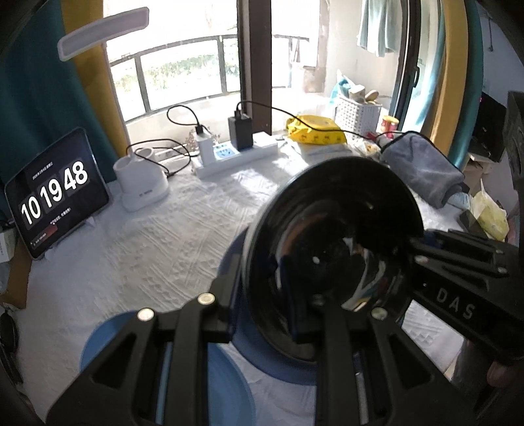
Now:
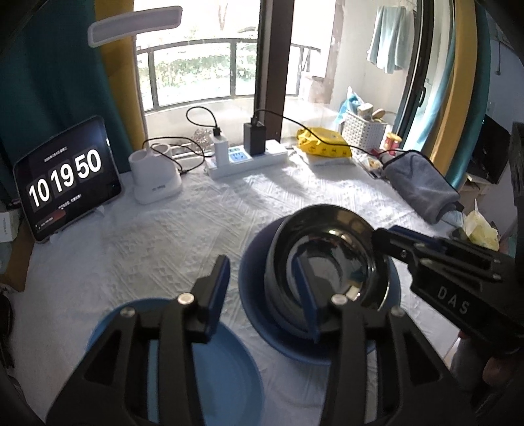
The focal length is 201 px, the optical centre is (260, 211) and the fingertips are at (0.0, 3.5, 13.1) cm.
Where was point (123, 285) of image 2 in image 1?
[114, 297]
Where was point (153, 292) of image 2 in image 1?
[143, 302]
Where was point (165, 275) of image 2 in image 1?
[153, 284]
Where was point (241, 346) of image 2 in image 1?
[229, 361]
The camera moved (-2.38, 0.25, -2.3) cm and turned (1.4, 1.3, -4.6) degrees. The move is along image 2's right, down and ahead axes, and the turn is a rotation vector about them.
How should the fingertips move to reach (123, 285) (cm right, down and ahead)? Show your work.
Same point in image 1: (114, 297)
Lens distortion: too large to triangulate
Estimated depth ≈ 21.9 cm
Right of the camera ≈ -19.1 cm
Down from the camera ≈ 10.4 cm
From the fingertips = (right, down, depth) - fingertips = (-19.1, 10.4, 21.9) - (0.0, 3.5, 13.1) = (-19.1, 6.9, 8.8) cm
Between the fingers? no
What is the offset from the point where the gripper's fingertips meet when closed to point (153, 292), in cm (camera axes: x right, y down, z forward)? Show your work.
Same point in image 1: (143, 302)
Lens distortion: too large to triangulate
Estimated depth ≈ 22.3 cm
Right of the camera ≈ -14.1 cm
Down from the camera ≈ 10.6 cm
From the fingertips = (right, down, depth) - fingertips = (-14.1, 10.6, 22.3) - (0.0, 3.5, 13.1) = (-14.1, 7.1, 9.2) cm
Between the fingers? no
